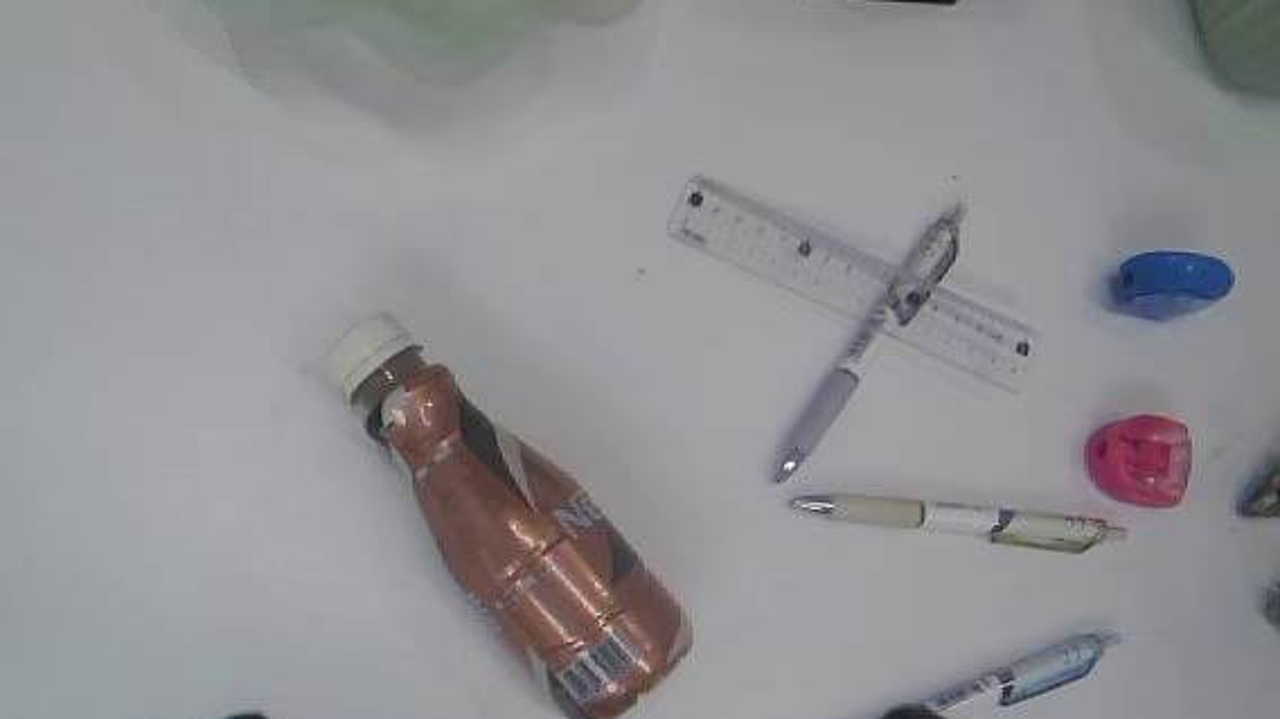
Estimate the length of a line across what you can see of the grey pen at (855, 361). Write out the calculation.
True span ≈ 14.5 cm
Opposite edges: (773, 476), (964, 213)
Span in pixels = sqrt((964 - 773)^2 + (476 - 213)^2) = 325 px
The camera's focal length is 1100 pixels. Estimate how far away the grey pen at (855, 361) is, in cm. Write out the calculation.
Distance = focal length * true span / span in pixels = 1100 * 14.5 / 325 = 49.1 cm
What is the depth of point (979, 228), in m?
0.484
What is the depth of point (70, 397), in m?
0.409
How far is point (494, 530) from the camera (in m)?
0.378
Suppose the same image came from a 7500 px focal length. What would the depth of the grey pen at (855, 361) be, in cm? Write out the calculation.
Distance = focal length * true span / span in pixels = 7500 * 14.5 / 325 = 334.6 cm
